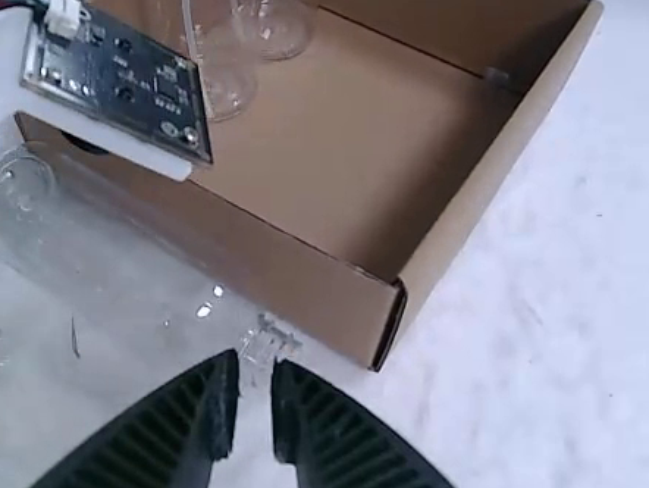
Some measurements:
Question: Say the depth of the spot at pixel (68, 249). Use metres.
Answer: The spot at pixel (68, 249) is at a depth of 0.238 m.

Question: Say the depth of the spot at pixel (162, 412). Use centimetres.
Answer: The camera sees the spot at pixel (162, 412) at a depth of 11.3 cm.

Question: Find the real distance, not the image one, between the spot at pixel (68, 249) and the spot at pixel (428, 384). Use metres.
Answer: The spot at pixel (68, 249) and the spot at pixel (428, 384) sit about 0.137 m from each other.

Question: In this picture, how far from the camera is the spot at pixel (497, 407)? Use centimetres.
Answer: The spot at pixel (497, 407) is at a depth of 21.9 cm.

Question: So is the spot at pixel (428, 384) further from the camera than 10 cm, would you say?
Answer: Yep

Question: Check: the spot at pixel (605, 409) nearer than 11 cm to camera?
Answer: Nope

